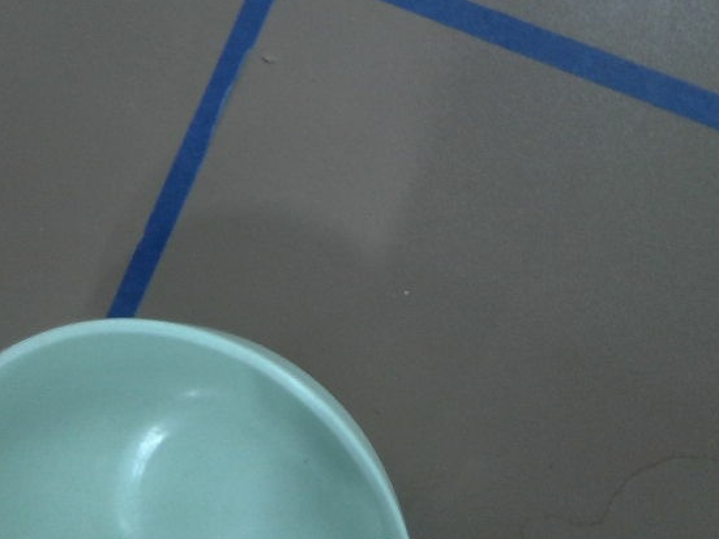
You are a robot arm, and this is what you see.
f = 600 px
### I'd like the distance from the camera to the surface at (509, 420). (in millimeters) A rough figure will do.
194

### Estimate the distance from the camera to the surface at (171, 28). (in millimeters) A rough figure will do.
211

### What's the distance from my viewpoint to the surface at (583, 209) in millimeters? A rough figure will do.
190

